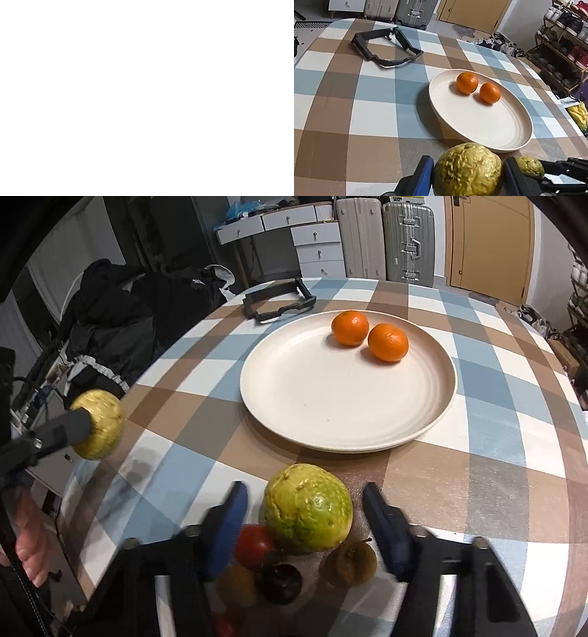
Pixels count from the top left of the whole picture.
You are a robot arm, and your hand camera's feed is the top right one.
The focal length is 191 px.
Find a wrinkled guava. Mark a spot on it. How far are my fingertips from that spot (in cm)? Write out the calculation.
Where the fingertips would meet: at (468, 161), depth ≈ 13.1 cm
Wrinkled guava: at (468, 179), depth ≈ 10.1 cm
Forward = object depth - fingertip depth = 10.1 - 13.1 = -3.0 cm
Right of the fingertips ≈ 0.0 cm
Down from the fingertips ≈ 0.3 cm
Total distance = sqrt(forward^2 + right^2 + down^2) = sqrt((-3.0)^2 + 0.0^2 + 0.3^2) = 3.0 cm
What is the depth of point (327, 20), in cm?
134.7
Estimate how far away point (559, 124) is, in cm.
52.4
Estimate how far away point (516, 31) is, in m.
2.591
